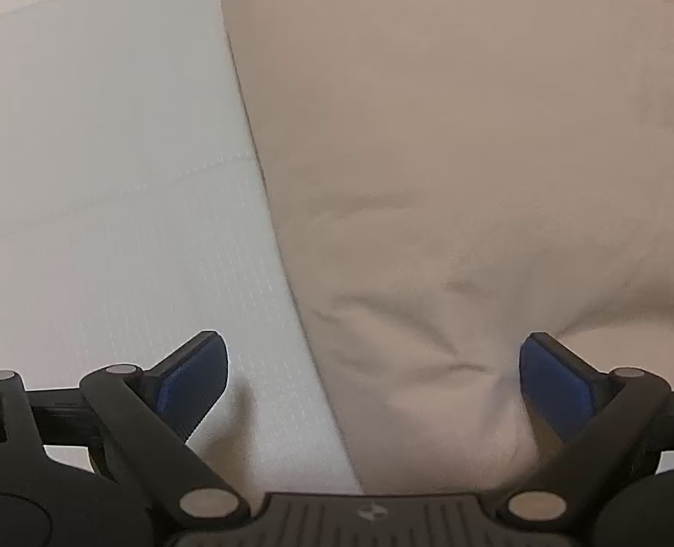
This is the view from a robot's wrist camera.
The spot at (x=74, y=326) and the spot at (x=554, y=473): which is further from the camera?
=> the spot at (x=74, y=326)
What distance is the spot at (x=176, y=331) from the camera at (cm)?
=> approximately 20.9 cm
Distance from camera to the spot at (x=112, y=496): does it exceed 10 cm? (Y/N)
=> N
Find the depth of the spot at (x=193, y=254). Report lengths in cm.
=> approximately 21.8 cm
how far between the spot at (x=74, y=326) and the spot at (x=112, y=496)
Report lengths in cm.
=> approximately 16.0 cm
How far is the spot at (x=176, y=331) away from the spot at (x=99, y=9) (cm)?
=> approximately 18.3 cm
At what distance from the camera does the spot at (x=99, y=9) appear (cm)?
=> approximately 25.9 cm
